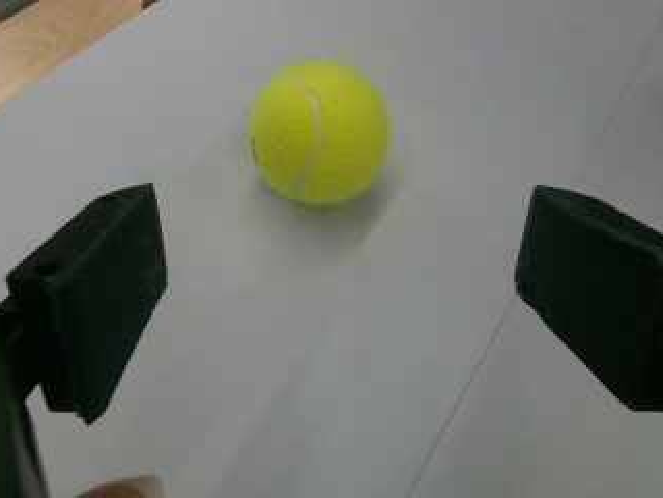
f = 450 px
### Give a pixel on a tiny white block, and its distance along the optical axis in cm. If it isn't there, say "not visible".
not visible

### The yellow tennis ball at [320, 131] to pixel [181, 268], how far (cm)? A rough figure will do. If it isn't there, say "not visible".
around 9cm

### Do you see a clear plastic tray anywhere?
no

